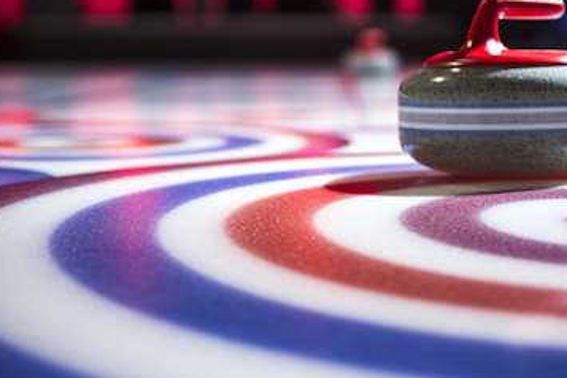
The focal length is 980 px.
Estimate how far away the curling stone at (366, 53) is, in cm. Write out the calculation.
Edges: (340, 60), (400, 60)
Actual size ≈ 23.8 cm
Apparent size = 400 − 340 = 60 px
Distance from the camera = focal length × actual size / apparent size = 980 × 23.8 / 60 = 388.7 cm
